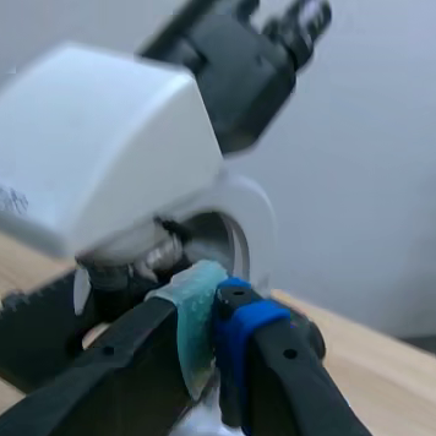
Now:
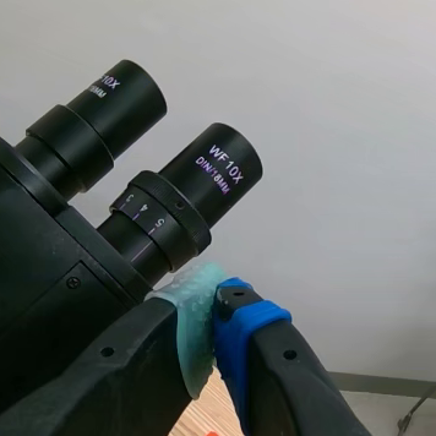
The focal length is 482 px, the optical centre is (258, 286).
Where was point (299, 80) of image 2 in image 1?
hidden
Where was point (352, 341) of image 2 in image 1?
[364, 306]
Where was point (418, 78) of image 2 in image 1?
[378, 52]
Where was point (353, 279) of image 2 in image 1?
[355, 246]
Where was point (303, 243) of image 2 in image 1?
[305, 219]
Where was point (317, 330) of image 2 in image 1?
[331, 301]
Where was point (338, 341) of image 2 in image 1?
[352, 309]
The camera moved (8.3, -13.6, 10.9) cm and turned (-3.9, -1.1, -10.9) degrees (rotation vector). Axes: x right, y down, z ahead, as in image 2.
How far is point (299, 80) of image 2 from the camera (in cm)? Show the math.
Same point in image 1: hidden, so can't triangulate
Estimated depth ≈ 94.3 cm
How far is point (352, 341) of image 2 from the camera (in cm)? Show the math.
Same point in image 1: (364, 306)
Lens distortion: small
Without the rotation = (364, 306) rotated by (3.9, 1.1, 10.9) degrees = (371, 294)
Parallax in y = 294 - 341 = -47 px
Pixels from centre = 294 - 286 = 8 px
Depth = (focal length * move down - pixels from centre * move ahead) / parallax = (482 * (-13.6) - 8 * 10.9) / (-47) = (-6555.2 - 87.2) / (-47) = -6642.4 / (-47) = 141.3 cm
